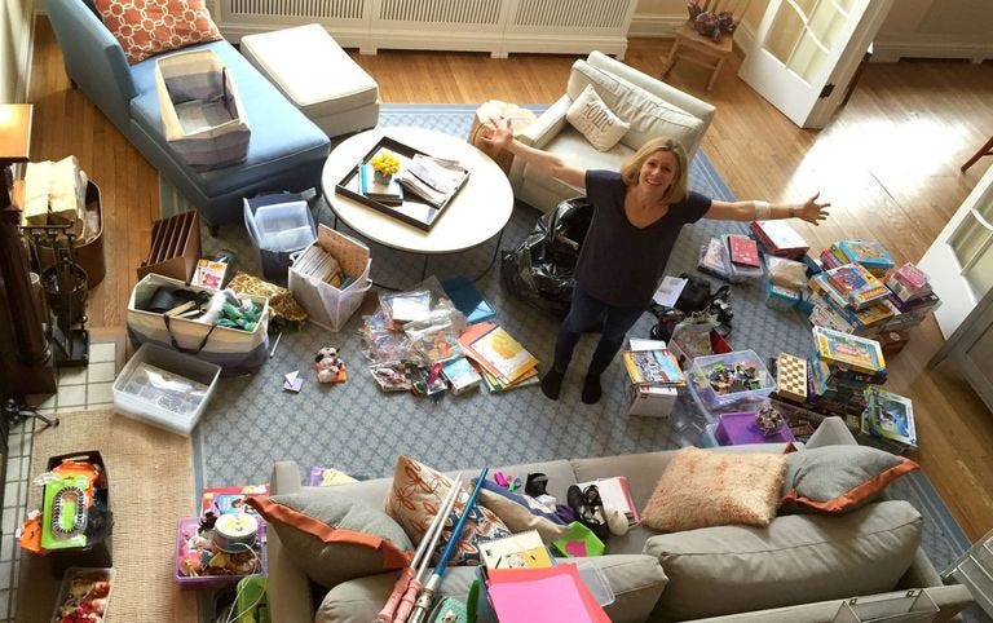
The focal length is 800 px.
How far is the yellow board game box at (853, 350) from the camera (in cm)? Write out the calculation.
Endpoints: (813, 342), (885, 361)
Actual span ≈ 32.6 cm
Span in pixels = √((885 − 813)² + (361 − 342)²) = 74 px
Depth = focal length × actual span / span in pixels = 800 × 32.6 / 74 = 352.4 cm
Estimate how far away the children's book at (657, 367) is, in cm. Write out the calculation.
Endpoints: (625, 368), (680, 368)
Actual span ≈ 23.4 cm
Span in pixels = 680 − 625 = 55 px
Depth = focal length × actual span / span in pixels = 800 × 23.4 / 55 = 340.4 cm
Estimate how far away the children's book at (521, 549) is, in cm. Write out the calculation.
Endpoints: (480, 557), (549, 550)
Actual span ≈ 16.9 cm
Span in pixels = √((549 − 480)² + (557 − 550)²) = 69 px
Depth = focal length × actual span / span in pixels = 800 × 16.9 / 69 = 195.9 cm
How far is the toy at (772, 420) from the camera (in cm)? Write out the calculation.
Endpoints: (760, 407), (779, 434)
Actual span ≈ 13.2 cm
Span in pixels = √((779 − 760)² + (434 − 407)²) = 33 px
Depth = focal length × actual span / span in pixels = 800 × 13.2 / 33 = 320.0 cm
